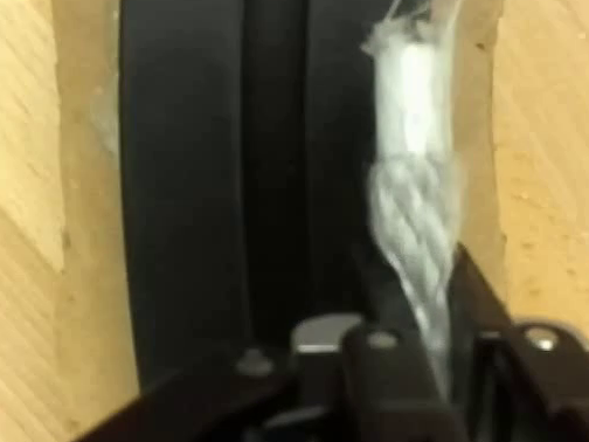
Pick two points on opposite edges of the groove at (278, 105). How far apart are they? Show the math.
True span ≈ 1.3 cm
Opposite edges: (241, 105), (304, 105)
Span in pixels = 304 - 241 = 63 px
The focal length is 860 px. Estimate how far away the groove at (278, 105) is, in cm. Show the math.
Depth = focal length × true span / span in pixels = 860 × 1.3 / 63 = 17.7 cm
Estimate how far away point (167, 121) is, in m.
0.168
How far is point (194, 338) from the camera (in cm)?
17.2
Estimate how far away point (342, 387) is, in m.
0.123
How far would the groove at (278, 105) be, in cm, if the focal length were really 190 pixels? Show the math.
Depth = focal length × true span / span in pixels = 190 × 1.3 / 63 = 3.9 cm
